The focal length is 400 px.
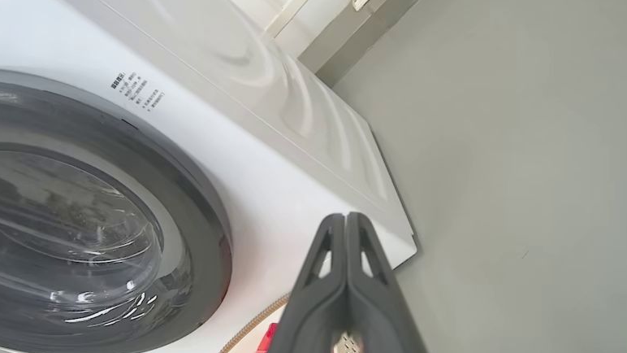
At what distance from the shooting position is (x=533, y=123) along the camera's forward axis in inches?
22.25

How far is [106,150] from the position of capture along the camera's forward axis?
40.9 cm

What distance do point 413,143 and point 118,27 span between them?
53.6cm

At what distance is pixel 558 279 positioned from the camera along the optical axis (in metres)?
0.433

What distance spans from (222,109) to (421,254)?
1.215 feet

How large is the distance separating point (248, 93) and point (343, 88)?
63.4cm

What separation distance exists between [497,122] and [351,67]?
1.899 feet

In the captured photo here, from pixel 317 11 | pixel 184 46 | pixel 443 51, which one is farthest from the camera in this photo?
pixel 317 11

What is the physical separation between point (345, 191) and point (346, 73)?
67.8 cm

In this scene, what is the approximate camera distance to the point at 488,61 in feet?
2.319

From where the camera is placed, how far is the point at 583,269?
1.369 feet

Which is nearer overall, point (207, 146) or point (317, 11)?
point (207, 146)

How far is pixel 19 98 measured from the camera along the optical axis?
0.362 meters

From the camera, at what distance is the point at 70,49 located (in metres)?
0.373

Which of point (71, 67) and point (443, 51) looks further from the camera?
point (443, 51)

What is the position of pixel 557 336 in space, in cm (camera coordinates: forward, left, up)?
(40.4, -25.1, -16.6)

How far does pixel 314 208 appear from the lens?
0.521 metres

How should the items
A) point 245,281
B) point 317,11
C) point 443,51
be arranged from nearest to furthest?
point 245,281, point 443,51, point 317,11

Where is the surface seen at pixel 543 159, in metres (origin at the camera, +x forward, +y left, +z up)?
(0.522, -0.309, 0.023)

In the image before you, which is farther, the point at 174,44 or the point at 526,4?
the point at 526,4

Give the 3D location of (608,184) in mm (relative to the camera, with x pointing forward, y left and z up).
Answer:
(439, -337, -9)

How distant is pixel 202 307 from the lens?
22.39 inches

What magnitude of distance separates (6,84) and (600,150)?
2.110 feet
